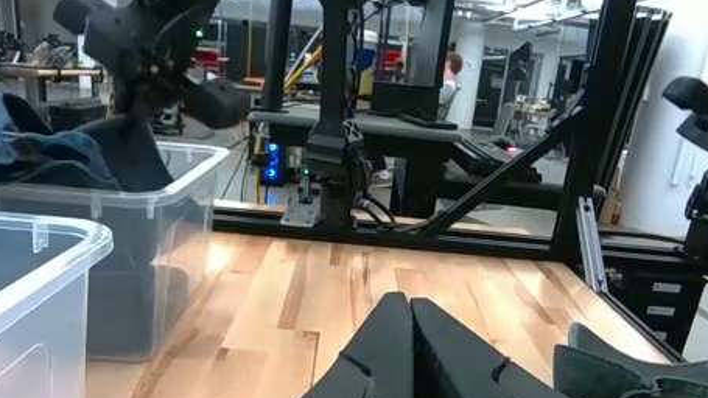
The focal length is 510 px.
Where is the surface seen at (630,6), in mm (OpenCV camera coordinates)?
(377, -261, 686)

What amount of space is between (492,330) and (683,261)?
1.501ft

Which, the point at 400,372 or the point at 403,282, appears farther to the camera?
the point at 403,282

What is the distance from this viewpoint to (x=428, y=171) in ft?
3.56

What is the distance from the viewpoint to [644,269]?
780 mm

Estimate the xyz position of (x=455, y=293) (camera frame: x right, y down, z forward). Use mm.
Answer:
(127, 118, 622)

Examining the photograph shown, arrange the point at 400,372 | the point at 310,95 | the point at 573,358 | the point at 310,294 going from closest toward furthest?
1. the point at 400,372
2. the point at 573,358
3. the point at 310,294
4. the point at 310,95

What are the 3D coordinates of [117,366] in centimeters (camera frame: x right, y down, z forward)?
(-19.3, 13.7, 40.8)

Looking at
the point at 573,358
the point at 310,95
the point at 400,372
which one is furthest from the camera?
the point at 310,95

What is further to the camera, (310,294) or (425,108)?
(425,108)

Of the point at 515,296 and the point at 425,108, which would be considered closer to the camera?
the point at 515,296

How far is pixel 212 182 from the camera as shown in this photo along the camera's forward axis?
0.51 meters

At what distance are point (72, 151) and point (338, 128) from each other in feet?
1.25

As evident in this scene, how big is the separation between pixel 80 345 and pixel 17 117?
0.645 feet

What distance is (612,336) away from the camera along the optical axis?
21.50 inches

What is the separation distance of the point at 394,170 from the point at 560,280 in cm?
51.9

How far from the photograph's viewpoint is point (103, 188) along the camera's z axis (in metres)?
0.39

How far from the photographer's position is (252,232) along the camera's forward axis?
0.76 meters

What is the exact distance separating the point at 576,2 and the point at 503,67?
81.0cm

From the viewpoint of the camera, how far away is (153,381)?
0.39 meters

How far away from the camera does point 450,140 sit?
1.06 meters

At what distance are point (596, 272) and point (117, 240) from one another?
60.8 cm

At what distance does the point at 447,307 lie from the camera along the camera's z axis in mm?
580
